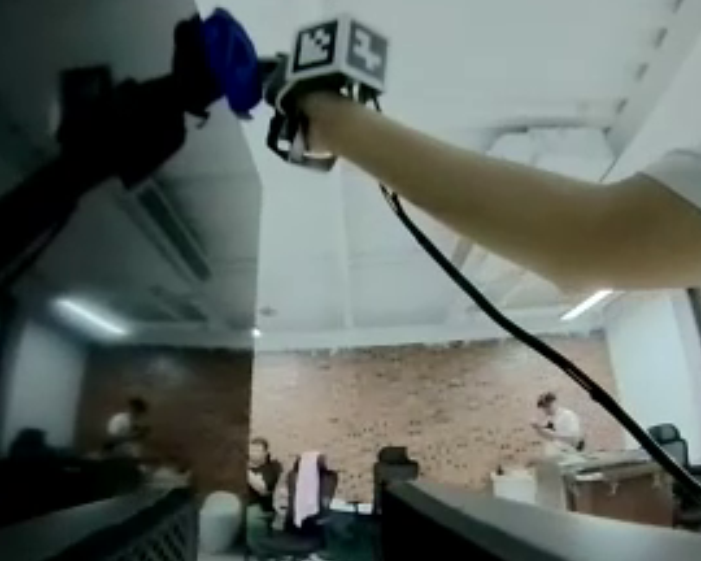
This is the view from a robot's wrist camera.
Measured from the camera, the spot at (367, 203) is 8.9 ft away.
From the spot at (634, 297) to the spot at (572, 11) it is 11.3 ft.
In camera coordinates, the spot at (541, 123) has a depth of 6.7 ft.
